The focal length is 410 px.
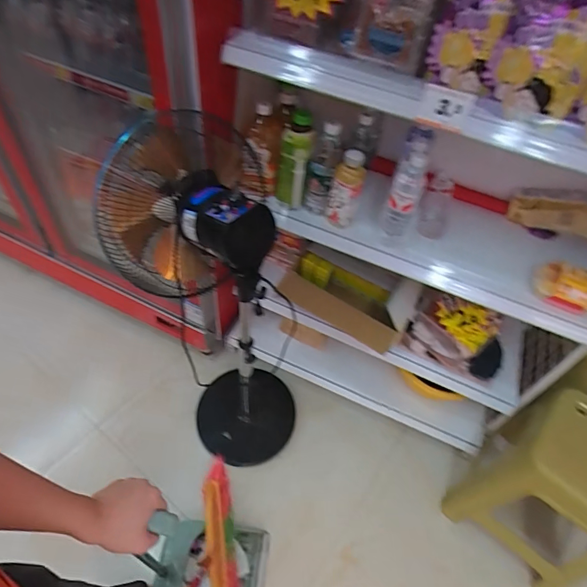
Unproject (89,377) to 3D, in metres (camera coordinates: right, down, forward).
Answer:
(-0.734, 0.303, 1.485)

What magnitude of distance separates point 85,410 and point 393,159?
1.28 m

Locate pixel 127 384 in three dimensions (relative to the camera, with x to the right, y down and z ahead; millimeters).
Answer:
(-582, 319, 1450)

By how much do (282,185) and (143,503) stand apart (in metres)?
0.71

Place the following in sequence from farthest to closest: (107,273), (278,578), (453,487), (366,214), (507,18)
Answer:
1. (107,273)
2. (453,487)
3. (278,578)
4. (366,214)
5. (507,18)

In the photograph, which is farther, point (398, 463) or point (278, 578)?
point (398, 463)

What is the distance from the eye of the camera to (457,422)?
122.1 cm

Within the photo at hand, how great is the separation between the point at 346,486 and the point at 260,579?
329mm

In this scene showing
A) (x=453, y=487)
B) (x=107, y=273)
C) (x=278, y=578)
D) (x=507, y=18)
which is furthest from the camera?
(x=107, y=273)

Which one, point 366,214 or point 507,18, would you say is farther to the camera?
point 366,214

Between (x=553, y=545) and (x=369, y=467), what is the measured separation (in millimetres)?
513

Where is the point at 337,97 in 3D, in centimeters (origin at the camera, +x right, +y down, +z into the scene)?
(7.5, -33.6, 70.7)

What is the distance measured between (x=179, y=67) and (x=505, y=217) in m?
0.81

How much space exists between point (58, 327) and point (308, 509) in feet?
3.70

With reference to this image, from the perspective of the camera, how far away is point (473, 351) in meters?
1.04

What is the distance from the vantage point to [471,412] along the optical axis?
1.21 meters

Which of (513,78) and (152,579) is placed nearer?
(513,78)

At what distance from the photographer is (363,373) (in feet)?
4.12

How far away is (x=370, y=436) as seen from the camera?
1.28m

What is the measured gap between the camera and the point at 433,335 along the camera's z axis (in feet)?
3.58

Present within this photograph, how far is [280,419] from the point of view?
130.2 cm

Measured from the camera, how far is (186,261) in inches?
34.30

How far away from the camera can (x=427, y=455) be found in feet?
4.12
